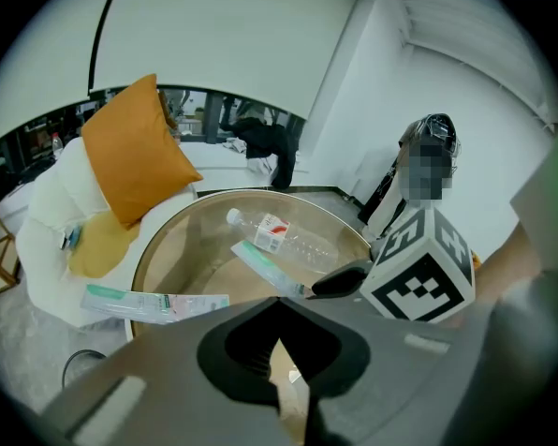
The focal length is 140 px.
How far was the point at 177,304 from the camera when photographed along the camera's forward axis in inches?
5.92

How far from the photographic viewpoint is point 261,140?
0.979m

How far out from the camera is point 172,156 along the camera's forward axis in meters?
0.388

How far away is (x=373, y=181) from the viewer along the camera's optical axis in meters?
1.848

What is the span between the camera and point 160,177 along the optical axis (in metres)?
0.387

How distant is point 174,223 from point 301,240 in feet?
0.887

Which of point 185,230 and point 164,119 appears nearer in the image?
point 185,230

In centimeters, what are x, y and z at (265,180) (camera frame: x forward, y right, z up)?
(125.0, -12.2, 38.8)

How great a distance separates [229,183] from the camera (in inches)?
41.64

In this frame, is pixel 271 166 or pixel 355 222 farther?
pixel 355 222

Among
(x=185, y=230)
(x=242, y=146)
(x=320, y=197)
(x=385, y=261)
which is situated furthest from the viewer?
(x=320, y=197)

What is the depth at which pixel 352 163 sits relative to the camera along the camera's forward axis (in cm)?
195.0

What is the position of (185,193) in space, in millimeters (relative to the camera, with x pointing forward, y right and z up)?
(513, -382, 124)

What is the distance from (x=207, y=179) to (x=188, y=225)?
0.751 meters

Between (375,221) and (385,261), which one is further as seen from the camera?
(375,221)

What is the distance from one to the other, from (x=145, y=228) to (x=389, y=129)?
102.44 inches

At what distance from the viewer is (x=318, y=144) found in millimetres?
1334

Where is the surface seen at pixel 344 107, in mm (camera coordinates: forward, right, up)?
(1128, 657, 1170)

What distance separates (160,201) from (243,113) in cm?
141.0

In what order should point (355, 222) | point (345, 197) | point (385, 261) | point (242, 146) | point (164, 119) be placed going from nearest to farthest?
1. point (385, 261)
2. point (164, 119)
3. point (242, 146)
4. point (355, 222)
5. point (345, 197)

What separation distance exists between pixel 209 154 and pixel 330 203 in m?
1.535

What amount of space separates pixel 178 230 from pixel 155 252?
0.247ft

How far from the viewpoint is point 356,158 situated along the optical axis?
1.897 m
